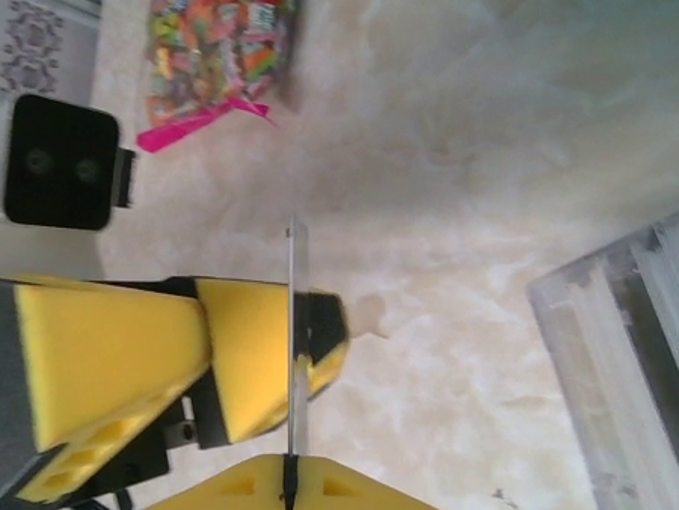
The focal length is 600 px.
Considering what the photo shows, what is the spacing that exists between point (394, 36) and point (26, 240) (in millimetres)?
269

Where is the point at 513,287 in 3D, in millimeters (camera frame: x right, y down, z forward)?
(85, 16, 299)

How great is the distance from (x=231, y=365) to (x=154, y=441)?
39 millimetres

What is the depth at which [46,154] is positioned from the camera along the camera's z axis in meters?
0.188

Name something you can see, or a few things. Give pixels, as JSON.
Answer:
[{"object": "clear case", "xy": [651, 349]}]

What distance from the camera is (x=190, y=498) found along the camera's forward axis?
0.246 feet

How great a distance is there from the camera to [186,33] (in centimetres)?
48.6

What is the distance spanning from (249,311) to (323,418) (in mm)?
209

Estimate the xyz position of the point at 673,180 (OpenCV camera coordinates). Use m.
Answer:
(0.137, -0.031, 0.255)

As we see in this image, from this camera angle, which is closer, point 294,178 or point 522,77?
point 522,77

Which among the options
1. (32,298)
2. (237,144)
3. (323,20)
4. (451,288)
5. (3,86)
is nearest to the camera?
(32,298)

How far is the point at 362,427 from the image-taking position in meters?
0.356

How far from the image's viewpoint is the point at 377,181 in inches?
14.71

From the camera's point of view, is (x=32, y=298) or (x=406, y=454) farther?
(x=406, y=454)

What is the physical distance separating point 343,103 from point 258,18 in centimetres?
9.8

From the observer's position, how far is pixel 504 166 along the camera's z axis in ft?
1.023

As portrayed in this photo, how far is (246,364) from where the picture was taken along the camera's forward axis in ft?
0.618

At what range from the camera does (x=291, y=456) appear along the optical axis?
0.087 meters
